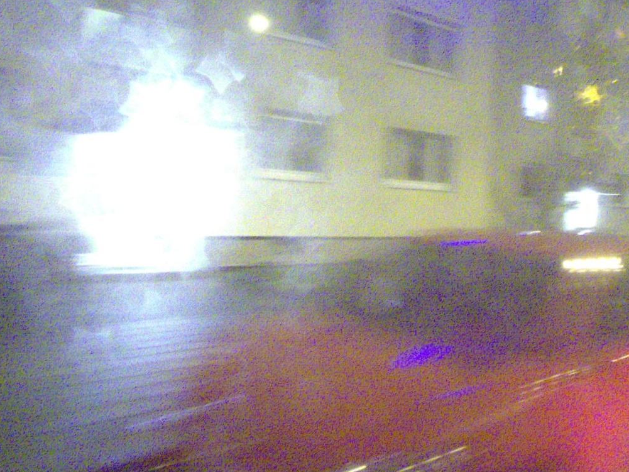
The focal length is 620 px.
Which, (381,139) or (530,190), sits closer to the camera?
(381,139)

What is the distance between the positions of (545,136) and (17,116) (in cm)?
1866

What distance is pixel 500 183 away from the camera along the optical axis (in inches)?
844

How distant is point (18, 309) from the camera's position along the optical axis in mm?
7693

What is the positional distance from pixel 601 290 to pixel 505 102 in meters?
19.4

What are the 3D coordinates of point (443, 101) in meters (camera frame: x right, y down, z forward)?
(3.21, -3.24, 15.68)

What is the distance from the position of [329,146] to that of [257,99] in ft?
6.68

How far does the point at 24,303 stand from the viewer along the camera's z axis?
7.97 metres

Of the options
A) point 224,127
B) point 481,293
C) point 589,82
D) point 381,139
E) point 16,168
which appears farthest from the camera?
point 589,82

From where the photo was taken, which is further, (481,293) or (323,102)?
(323,102)

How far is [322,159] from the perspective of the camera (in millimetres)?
13706

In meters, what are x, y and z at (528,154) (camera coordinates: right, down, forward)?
(7.60, -2.76, 22.35)

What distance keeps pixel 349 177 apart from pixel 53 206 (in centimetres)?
640

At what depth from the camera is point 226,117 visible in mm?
11908

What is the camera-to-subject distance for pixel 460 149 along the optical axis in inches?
638

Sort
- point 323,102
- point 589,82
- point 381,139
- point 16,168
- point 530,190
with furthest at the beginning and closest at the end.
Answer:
point 589,82 > point 530,190 > point 381,139 > point 323,102 > point 16,168

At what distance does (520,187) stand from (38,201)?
55.6 ft

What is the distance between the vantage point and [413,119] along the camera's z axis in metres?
15.1

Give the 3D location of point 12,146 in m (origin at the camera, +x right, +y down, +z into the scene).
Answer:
(-4.73, -1.35, 9.61)

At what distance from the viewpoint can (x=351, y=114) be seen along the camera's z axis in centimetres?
1384

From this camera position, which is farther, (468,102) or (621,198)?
(621,198)

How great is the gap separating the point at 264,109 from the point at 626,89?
19932mm

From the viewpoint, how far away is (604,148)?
25.6 metres
